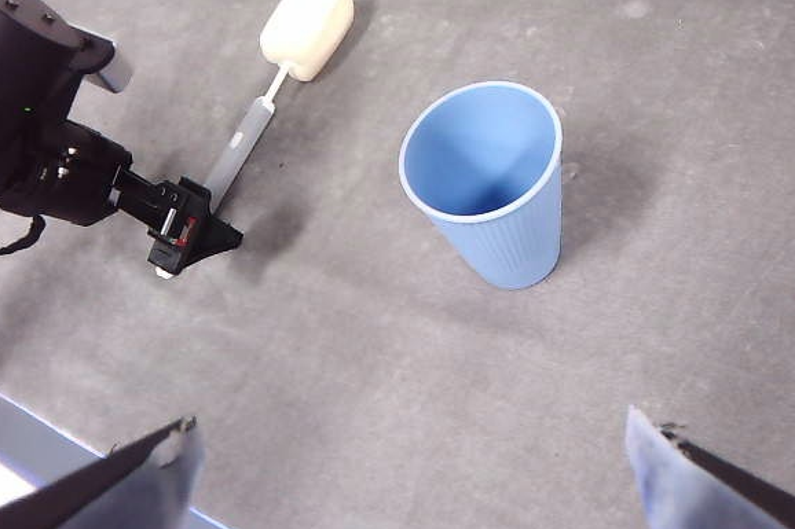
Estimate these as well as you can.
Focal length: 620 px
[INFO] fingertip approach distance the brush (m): 0.41
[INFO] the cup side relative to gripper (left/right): right
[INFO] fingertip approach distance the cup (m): 0.26
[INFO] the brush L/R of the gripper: left
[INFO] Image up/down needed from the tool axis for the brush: up
